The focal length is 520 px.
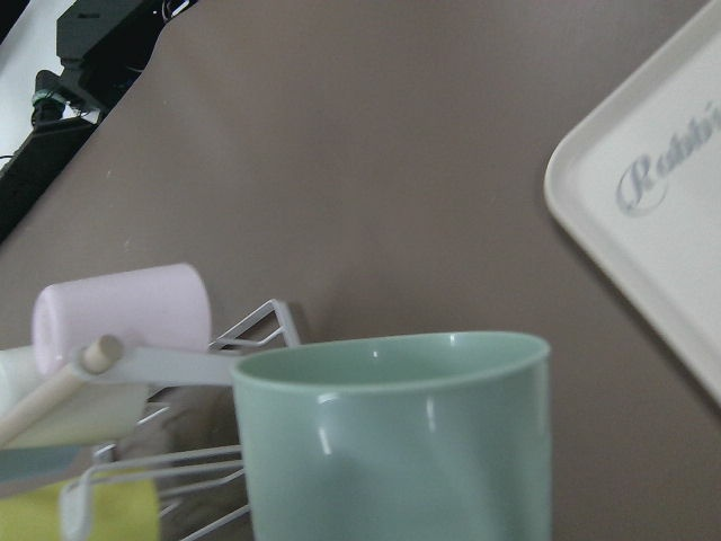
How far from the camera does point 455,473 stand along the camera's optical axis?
0.496ft

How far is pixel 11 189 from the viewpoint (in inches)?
25.23

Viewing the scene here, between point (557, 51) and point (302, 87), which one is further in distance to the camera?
point (302, 87)

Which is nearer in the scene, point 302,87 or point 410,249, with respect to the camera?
point 410,249

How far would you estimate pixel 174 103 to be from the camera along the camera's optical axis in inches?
21.85

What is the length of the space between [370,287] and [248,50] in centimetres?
27.7

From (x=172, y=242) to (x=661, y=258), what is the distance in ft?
1.387

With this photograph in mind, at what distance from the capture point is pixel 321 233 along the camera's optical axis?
1.361 feet

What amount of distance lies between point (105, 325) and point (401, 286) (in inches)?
7.37

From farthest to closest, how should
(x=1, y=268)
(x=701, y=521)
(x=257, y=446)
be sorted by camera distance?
(x=1, y=268) → (x=701, y=521) → (x=257, y=446)

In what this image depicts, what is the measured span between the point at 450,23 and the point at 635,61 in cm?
13.5

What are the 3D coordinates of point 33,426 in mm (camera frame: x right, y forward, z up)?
(-173, 276, -81)

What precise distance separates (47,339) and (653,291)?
32.2cm

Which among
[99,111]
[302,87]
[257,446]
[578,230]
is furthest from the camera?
[99,111]

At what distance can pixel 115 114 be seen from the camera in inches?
24.40

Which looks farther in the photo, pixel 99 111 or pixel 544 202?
pixel 99 111

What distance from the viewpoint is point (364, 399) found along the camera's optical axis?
141 millimetres

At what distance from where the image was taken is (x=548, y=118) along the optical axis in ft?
1.069

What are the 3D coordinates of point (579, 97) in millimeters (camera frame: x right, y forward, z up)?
(132, 316, 106)

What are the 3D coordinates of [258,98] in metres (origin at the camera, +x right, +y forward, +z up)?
(-0.094, 0.481, 0.161)

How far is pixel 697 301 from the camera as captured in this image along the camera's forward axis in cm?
26.5

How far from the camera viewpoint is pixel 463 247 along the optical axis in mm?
345

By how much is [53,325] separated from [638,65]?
352 millimetres
